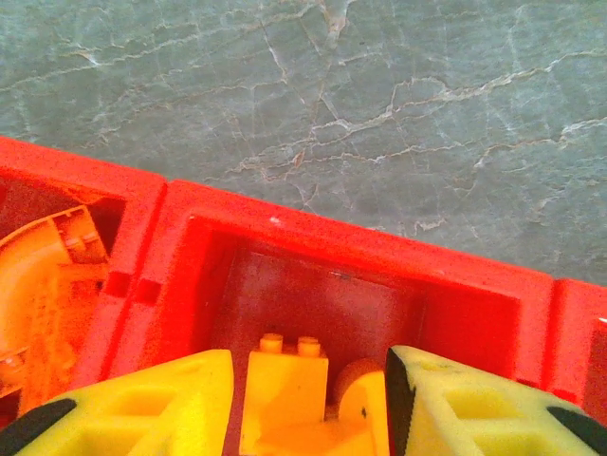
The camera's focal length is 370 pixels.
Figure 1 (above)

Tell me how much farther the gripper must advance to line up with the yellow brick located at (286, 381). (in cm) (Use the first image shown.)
Approx. 3.5 cm
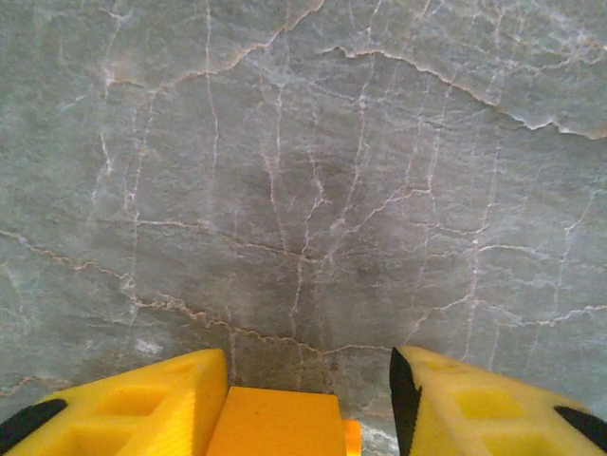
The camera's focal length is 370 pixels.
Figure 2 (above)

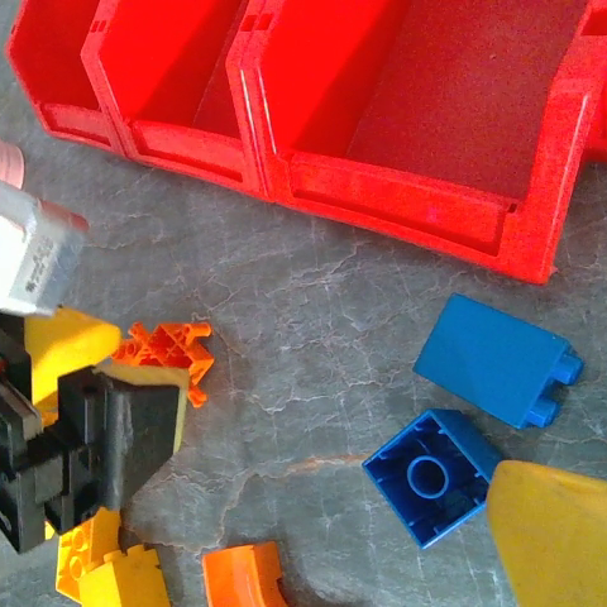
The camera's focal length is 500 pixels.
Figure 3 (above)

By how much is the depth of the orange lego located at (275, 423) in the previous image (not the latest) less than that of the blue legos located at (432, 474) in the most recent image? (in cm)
8.4 cm
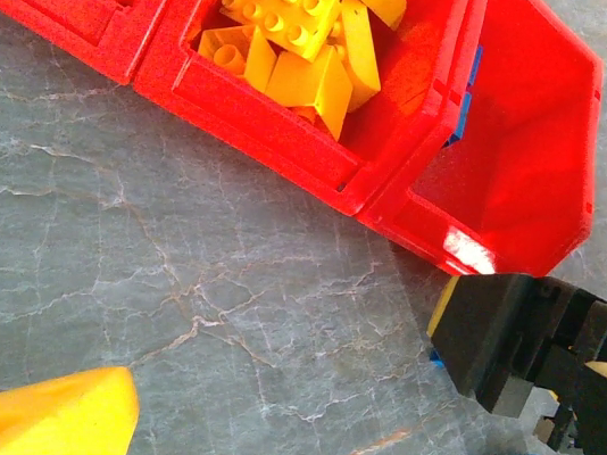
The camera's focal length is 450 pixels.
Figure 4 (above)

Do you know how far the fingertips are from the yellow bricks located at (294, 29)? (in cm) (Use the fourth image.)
Approx. 18.0 cm
